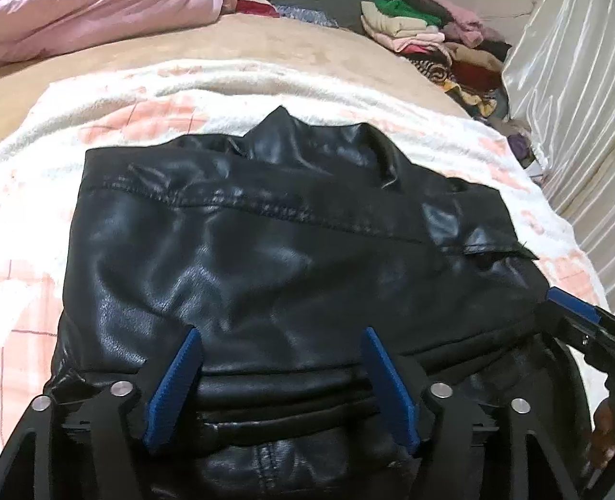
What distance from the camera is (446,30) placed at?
1.22 metres

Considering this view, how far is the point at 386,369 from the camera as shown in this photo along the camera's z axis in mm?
89

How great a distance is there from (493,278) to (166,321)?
10.28 inches

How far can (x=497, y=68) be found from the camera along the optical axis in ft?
4.34

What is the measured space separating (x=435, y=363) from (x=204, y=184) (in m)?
0.18

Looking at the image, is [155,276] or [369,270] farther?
[369,270]

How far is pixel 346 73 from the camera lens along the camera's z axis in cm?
62.4

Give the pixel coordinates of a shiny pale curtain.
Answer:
[591, 96]

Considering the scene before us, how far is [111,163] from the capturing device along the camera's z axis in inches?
7.00

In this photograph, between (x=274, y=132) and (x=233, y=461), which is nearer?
(x=233, y=461)

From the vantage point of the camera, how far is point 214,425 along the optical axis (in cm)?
11.2

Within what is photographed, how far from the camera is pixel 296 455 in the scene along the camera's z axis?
0.12m

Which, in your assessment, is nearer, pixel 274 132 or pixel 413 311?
pixel 413 311

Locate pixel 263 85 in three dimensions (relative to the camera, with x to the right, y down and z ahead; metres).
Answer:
(-0.059, -0.239, 0.378)

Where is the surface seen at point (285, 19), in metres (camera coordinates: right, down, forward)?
(-0.076, -1.151, 1.143)

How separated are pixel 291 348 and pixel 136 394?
82 mm

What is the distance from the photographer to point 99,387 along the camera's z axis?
96 millimetres

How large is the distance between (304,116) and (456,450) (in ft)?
1.23
